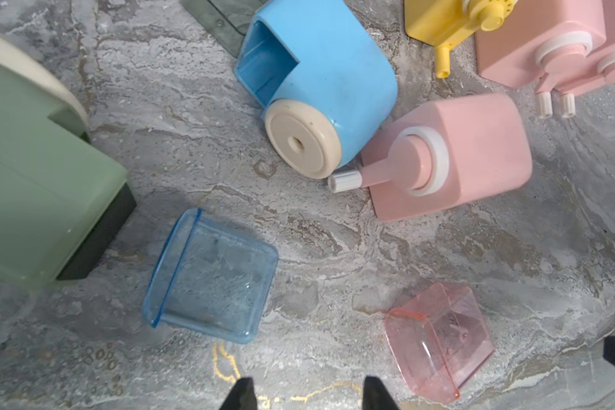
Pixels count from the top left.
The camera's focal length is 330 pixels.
What does the pink sharpener measure across? Roughly is fine. Answer: 5 centimetres
How long is it, the pink sharpener? Roughly is fine. Answer: 11 centimetres
Which is more close to camera, the pink sharpener or the table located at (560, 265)? Answer: the pink sharpener
